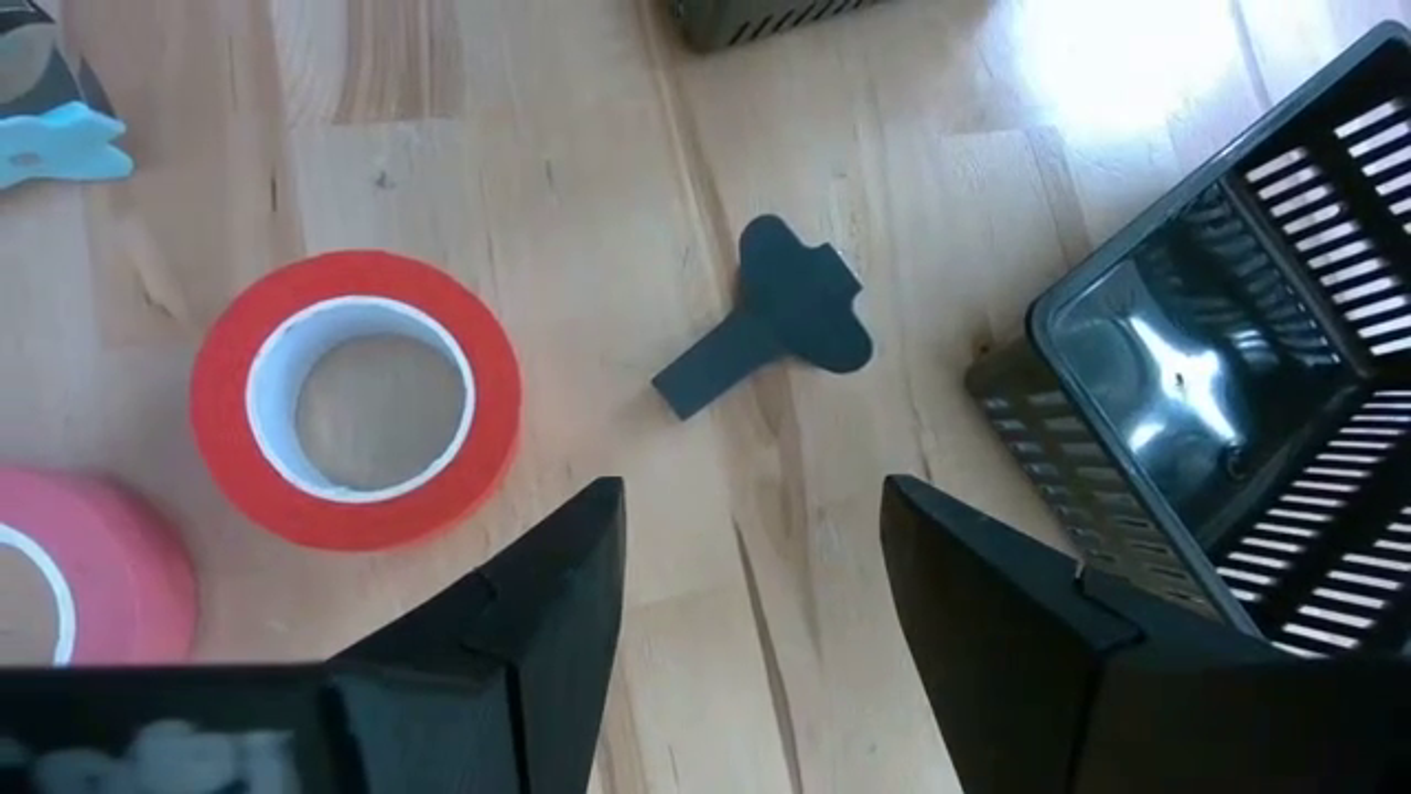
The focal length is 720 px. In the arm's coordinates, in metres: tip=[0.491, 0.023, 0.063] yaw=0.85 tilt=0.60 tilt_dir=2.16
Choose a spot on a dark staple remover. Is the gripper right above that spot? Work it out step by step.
Dark staple remover: pixel (772, 331)
Going straight down, the gripper lands at: (692, 533)
Error right in the image ≈ 0.010 m
Error up in the image ≈ 0.041 m
Image right, in the arm's axes = (cos(yaw), sin(yaw)) = (cos(0.85), sin(0.85)) = (0.660, 0.751)
Image up, in the arm's axes = (-sin(yaw), cos(yaw)) = (-0.751, 0.660)
Move = error right × image right + error up × image up = 0.010 × (0.660, 0.751) + 0.041 × (-0.751, 0.660) = (-0.024, 0.035) m
Target = tip + move = (0.491, 0.023) + (-0.024, 0.035) = (0.467, 0.058) m
Distance to move = √((-0.024)² + 0.035²) = 0.042 m
Lined up (within 0.02 m)? 0.042 ≥ 0.02, so no
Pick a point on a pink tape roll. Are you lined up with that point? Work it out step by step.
Pink tape roll: pixel (67, 585)
Going straight down, the gripper lands at: (692, 533)
Error right in the image ≈ -0.118 m
Error up in the image ≈ -0.012 m
Image right, in the arm's axes = (cos(yaw), sin(yaw)) = (cos(0.85), sin(0.85)) = (0.660, 0.751)
Image up, in the arm's axes = (-sin(yaw), cos(yaw)) = (-0.751, 0.660)
Move = error right × image right + error up × image up = -0.118 × (0.660, 0.751) + (-0.012) × (-0.751, 0.660) = (-0.069, -0.097) m
Target = tip + move = (0.491, 0.023) + (-0.069, -0.097) = (0.422, -0.074) m
Distance to move = √((-0.069)² + (-0.097)²) = 0.119 m
Lined up (within 0.02 m)? 0.119 ≥ 0.02, so no
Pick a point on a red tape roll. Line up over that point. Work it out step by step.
Red tape roll: pixel (353, 398)
Going straight down, the gripper lands at: (692, 533)
Error right in the image ≈ -0.080 m
Error up in the image ≈ 0.029 m
Image right, in the arm's axes = (cos(yaw), sin(yaw)) = (cos(0.85), sin(0.85)) = (0.660, 0.751)
Image up, in the arm's axes = (-sin(yaw), cos(yaw)) = (-0.751, 0.660)
Move = error right × image right + error up × image up = -0.080 × (0.660, 0.751) + 0.029 × (-0.751, 0.660) = (-0.075, -0.041) m
Target = tip + move = (0.491, 0.023) + (-0.075, -0.041) = (0.416, -0.018) m
Distance to move = √((-0.075)² + (-0.041)²) = 0.085 m
Lined up before the move (within 0.02 m)? 0.085 ≥ 0.02, so no
